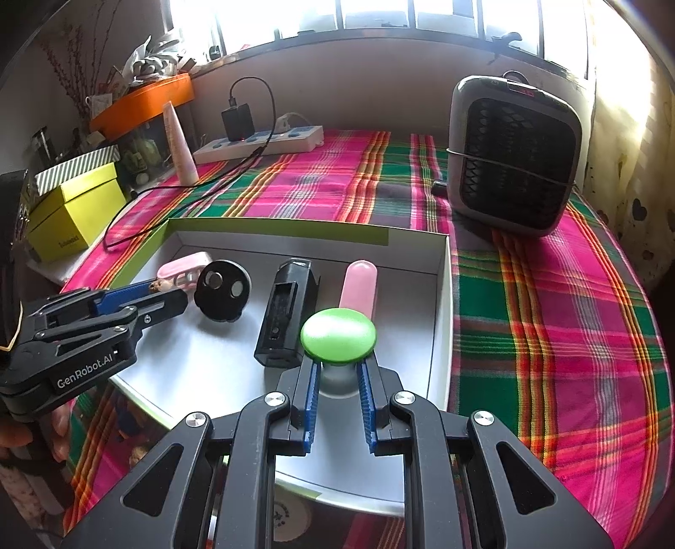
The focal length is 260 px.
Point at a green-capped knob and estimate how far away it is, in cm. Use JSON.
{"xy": [338, 336], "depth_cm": 11.0}
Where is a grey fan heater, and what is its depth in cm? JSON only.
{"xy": [513, 154], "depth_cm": 14.6}
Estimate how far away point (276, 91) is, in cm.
43.5
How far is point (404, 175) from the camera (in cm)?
28.4
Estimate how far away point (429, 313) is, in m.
0.151
